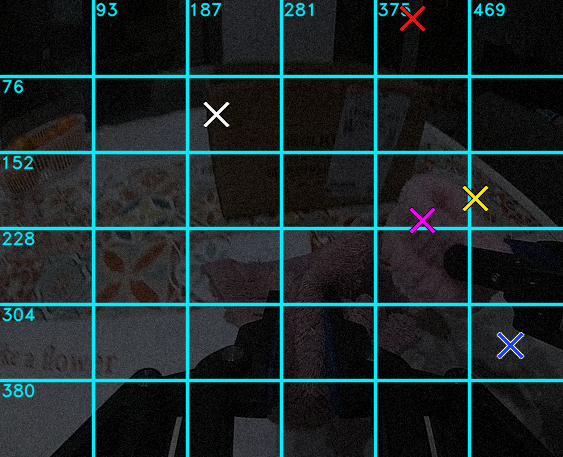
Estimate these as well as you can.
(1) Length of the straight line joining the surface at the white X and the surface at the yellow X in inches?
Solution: Close to 14.7 in.
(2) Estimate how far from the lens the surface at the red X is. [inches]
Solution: Depth: 75.7 in.
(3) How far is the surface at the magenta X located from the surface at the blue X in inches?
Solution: Just about 7.0 in.
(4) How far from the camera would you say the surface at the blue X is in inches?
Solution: The depth is 7.2 in.
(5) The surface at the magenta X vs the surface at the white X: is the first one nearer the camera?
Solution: Yes
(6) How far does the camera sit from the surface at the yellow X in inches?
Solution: 14.2 in, roughly.
